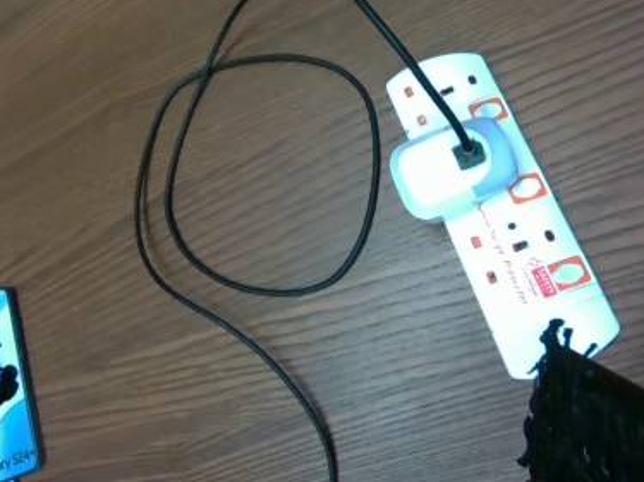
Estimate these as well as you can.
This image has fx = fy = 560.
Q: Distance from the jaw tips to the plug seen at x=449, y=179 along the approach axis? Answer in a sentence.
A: In the gripper's forward direction, the gap from the tips to the plug seen at x=449, y=179 measures 22.1 cm.
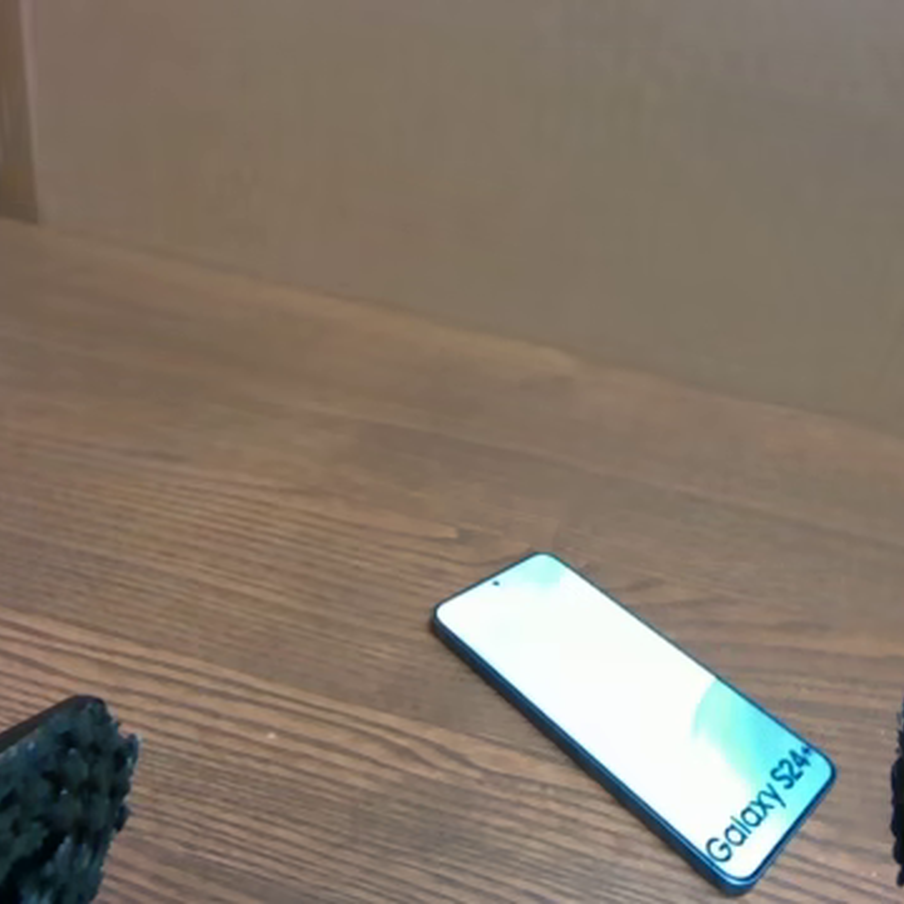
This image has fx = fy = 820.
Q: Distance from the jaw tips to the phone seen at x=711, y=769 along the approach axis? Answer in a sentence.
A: In the gripper's forward direction, the gap from the tips to the phone seen at x=711, y=769 measures 14.6 cm.
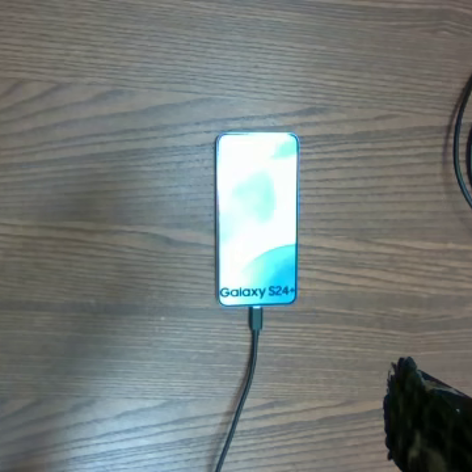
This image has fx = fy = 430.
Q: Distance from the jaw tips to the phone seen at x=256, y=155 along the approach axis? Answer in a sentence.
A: In the gripper's forward direction, the gap from the tips to the phone seen at x=256, y=155 measures 30.7 cm.
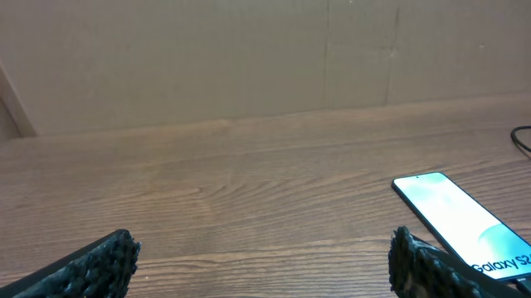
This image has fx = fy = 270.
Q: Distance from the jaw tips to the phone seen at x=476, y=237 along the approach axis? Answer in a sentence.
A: In the gripper's forward direction, the gap from the tips to the phone seen at x=476, y=237 measures 14.1 cm.
